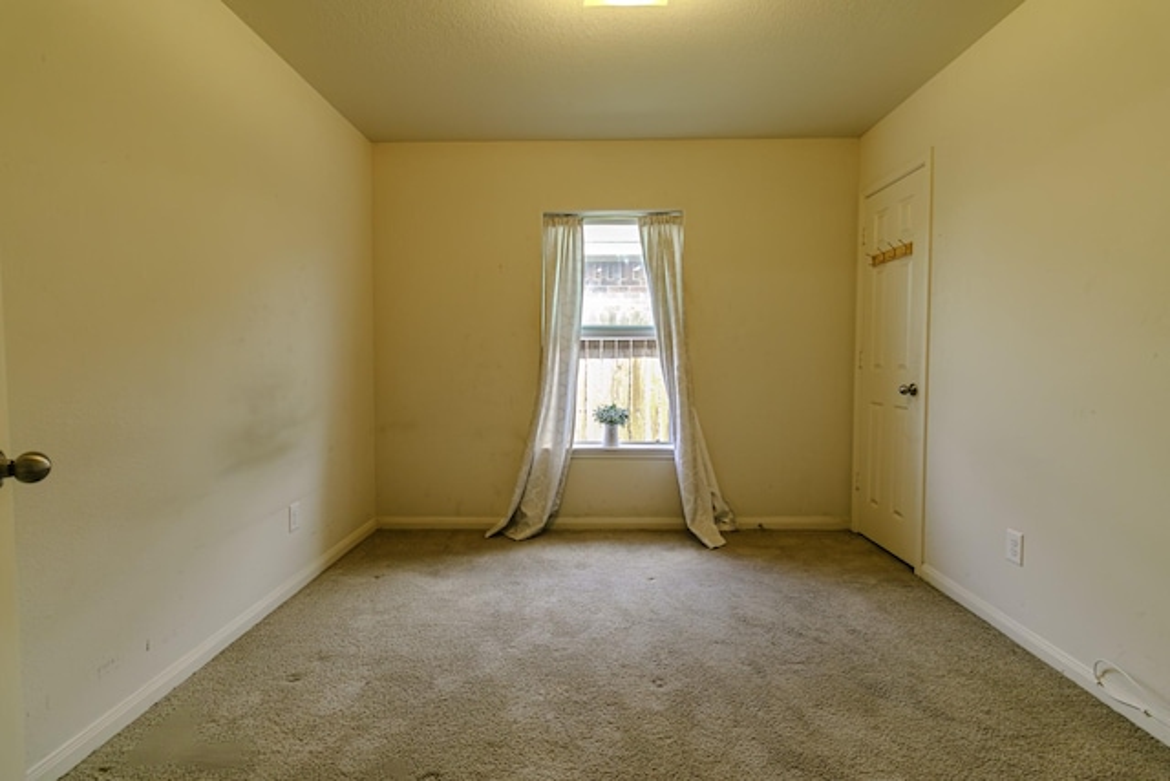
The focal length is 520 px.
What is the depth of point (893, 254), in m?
2.831
